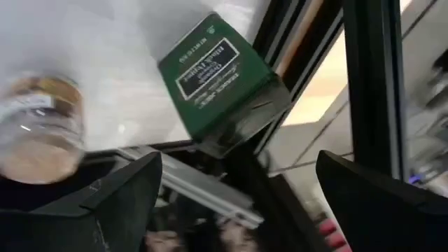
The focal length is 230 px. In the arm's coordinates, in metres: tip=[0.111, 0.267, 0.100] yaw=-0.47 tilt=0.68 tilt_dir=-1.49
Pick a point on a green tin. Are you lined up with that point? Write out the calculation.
Green tin: pixel (224, 81)
Spot straight below the gripper: (190, 63)
Error right in the image ≈ 0.014 m
Error up in the image ≈ 0.001 m
Image right, in the arm's axes = (cos(yaw), sin(yaw)) = (cos(-0.47), sin(-0.47)) = (0.892, -0.453)
Image up, in the arm's axes = (-sin(yaw), cos(yaw)) = (0.453, 0.892)
Move = error right · image right + error up · image up = 0.014 · (0.892, -0.453) + 0.001 · (0.453, 0.892) = (0.013, -0.005) m
New position = tip + move = (0.111, 0.267) + (0.013, -0.005) = (0.124, 0.262) m
Distance to move = √(0.013² + (-0.005)²) = 0.014 m
Lined up (within 0.02 m)? 0.014 < 0.02, so yes
